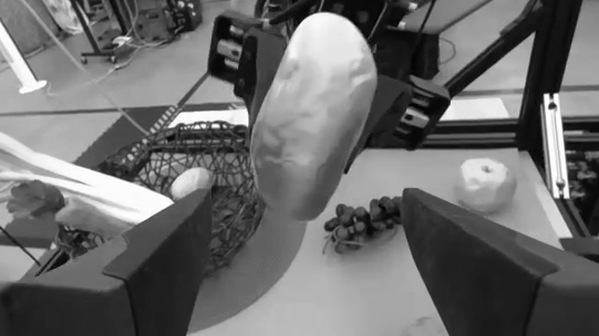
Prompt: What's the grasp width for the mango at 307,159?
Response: About 5.6 cm

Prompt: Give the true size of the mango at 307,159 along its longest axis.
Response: About 11.3 cm

